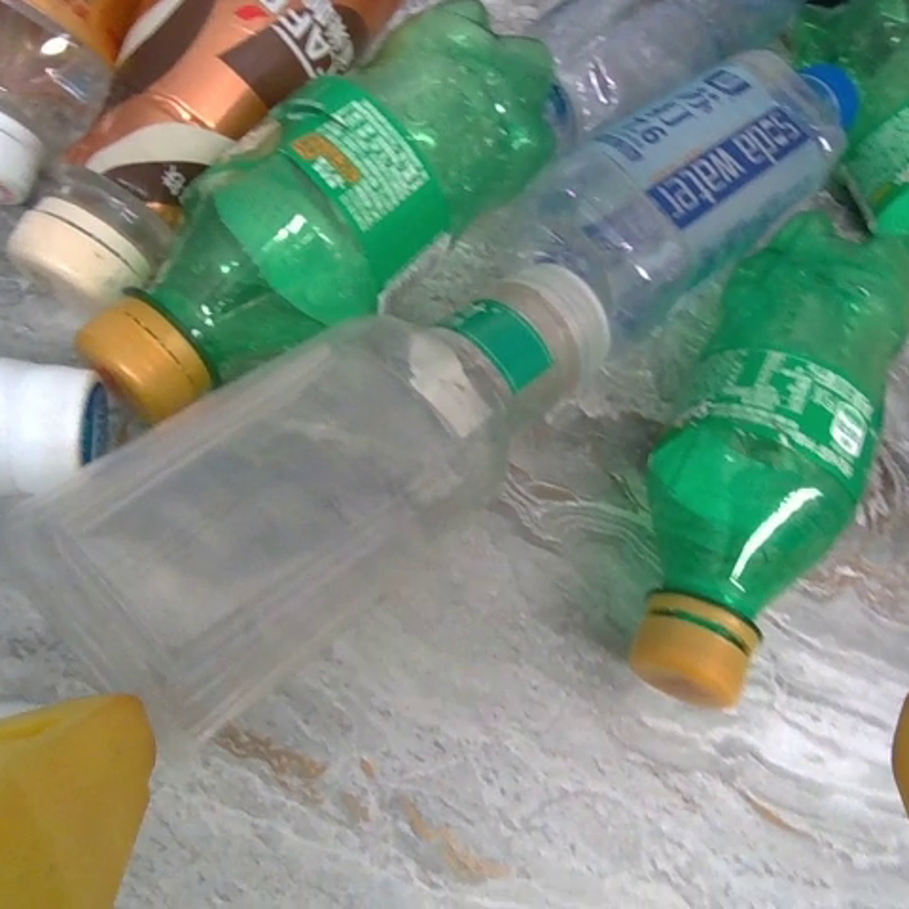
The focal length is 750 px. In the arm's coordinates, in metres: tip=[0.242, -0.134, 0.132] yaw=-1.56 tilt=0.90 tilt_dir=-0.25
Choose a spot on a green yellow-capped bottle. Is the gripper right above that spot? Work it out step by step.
Green yellow-capped bottle: pixel (756, 457)
Going straight down, the gripper lands at: (382, 759)
Error right in the picture ≈ 0.085 m
Error up in the picture ≈ 0.074 m
Picture right, in the arm's axes = (cos(yaw), sin(yaw)) = (cos(-1.56), sin(-1.56)) = (0.011, -1.000)
Picture up, in the arm's axes = (-sin(yaw), cos(yaw)) = (1.000, 0.011)
Move = error right · picture right + error up · picture up = 0.085 · (0.011, -1.000) + 0.074 · (1.000, 0.011) = (0.075, -0.084) m
Goal = tip + move = (0.242, -0.134) + (0.075, -0.084) = (0.317, -0.218) m
Length of the move = √(0.075² + (-0.084)²) = 0.113 m
Lined up (within 0.02 m)? 0.113 ≥ 0.02, so no
